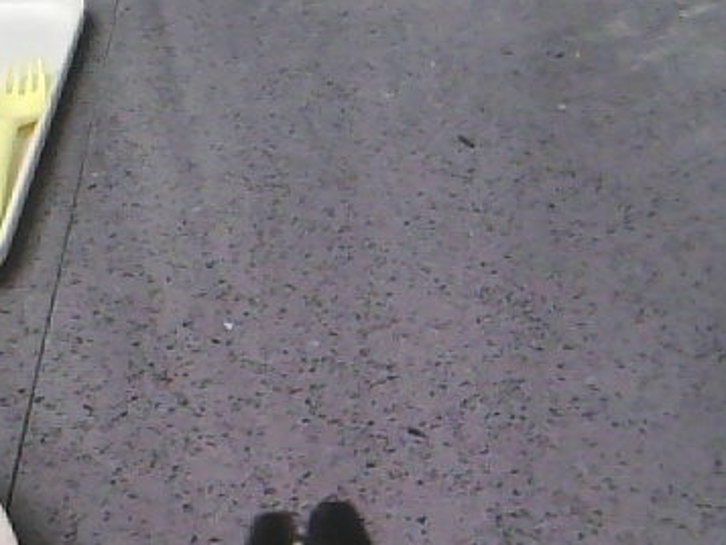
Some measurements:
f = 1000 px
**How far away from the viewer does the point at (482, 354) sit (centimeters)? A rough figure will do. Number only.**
34

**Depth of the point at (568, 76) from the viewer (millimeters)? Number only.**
502

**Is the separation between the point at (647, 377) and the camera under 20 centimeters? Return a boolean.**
False

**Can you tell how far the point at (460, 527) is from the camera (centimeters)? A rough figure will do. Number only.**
29

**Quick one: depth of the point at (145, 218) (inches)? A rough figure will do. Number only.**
16

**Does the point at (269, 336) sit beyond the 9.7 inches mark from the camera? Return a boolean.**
True

